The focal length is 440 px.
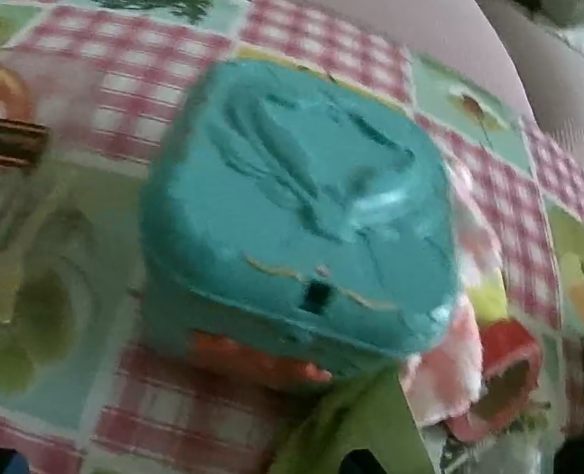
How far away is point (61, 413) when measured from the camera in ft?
0.424

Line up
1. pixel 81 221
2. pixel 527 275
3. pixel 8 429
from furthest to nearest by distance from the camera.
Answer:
pixel 527 275
pixel 81 221
pixel 8 429

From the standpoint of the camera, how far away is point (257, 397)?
0.158 metres

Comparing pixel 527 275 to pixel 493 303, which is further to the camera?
pixel 527 275

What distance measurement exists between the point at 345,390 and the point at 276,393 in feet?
0.106

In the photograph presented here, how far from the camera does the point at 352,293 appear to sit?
0.305 ft

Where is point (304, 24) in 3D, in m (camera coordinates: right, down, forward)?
(0.018, -0.159, 0.305)

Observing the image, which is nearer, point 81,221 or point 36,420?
point 36,420

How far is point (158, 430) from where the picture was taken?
0.139 m

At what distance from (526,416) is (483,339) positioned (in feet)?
0.283

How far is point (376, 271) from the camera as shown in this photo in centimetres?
9.8

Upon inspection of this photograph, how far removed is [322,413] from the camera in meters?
0.145

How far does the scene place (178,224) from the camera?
0.088 m

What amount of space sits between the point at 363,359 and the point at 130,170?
13.9 centimetres

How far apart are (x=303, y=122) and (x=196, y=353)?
0.254 ft

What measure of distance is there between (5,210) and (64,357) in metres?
0.065

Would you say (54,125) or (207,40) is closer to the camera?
(54,125)

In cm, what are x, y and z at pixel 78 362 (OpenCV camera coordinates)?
(-7.6, 4.4, 14.1)

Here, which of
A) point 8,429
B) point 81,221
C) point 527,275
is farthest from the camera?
point 527,275

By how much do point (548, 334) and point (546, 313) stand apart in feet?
0.045

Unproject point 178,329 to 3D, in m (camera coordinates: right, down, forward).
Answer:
(-0.032, 0.026, 0.119)

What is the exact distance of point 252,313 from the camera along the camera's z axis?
3.63 inches

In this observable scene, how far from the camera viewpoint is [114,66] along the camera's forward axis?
222 mm
